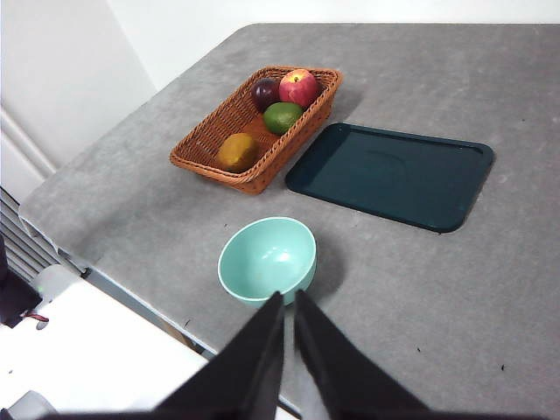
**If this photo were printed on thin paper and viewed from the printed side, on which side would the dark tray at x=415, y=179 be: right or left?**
Right.

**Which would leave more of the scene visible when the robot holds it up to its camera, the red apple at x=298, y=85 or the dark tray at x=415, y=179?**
The red apple.

